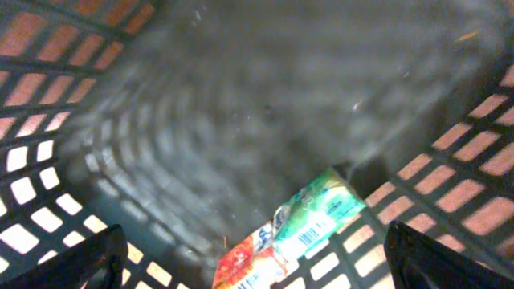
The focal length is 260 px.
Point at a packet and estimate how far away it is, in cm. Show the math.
Pixel: (325, 205)
Edge pixels: (273, 246), (349, 186)
Size in the image = √((349 − 273)² + (246 − 186)²) = 97 px
Actual size ≈ 7.7 cm
Distance = focal length × actual size / size in the image = 260 × 7.7 / 97 = 20.6 cm
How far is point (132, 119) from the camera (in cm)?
23.2
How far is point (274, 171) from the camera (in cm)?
24.4
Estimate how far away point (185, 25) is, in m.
0.210
